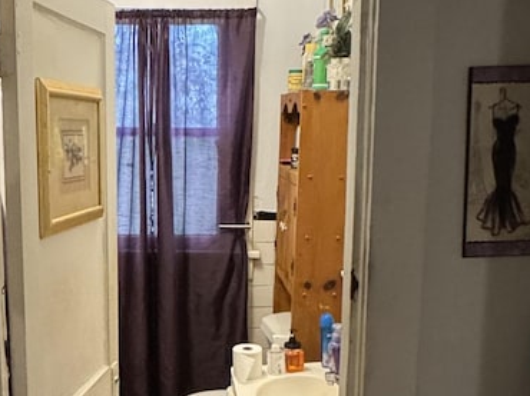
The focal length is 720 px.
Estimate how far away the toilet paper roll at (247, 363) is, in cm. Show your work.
Edge pixels: (246, 343), (246, 382)
Physical size ≈ 13.8 cm
Apparent size = 382 − 343 = 39 px
Depth = focal length × physical size ÷ apparent size = 720 × 13.8 ÷ 39 = 254.8 cm
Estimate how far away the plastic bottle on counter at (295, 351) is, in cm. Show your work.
Edge pixels: (292, 329), (292, 373)
Physical size ≈ 15.1 cm
Apparent size = 373 − 329 = 44 px
Depth = focal length × physical size ÷ apparent size = 720 × 15.1 ÷ 44 = 247.1 cm
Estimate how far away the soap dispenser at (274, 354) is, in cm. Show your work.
Edge pixels: (278, 337), (278, 374)
Physical size ≈ 13.2 cm
Apparent size = 374 − 337 = 37 px
Depth = focal length × physical size ÷ apparent size = 720 × 13.2 ÷ 37 = 256.9 cm
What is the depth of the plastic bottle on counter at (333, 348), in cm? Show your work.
Edge pixels: (334, 323), (331, 380)
Physical size ≈ 18.9 cm
Apparent size = √((334 − 331)² + (380 − 323)²) = 57 px
Depth = focal length × physical size ÷ apparent size = 720 × 18.9 ÷ 57 = 238.7 cm
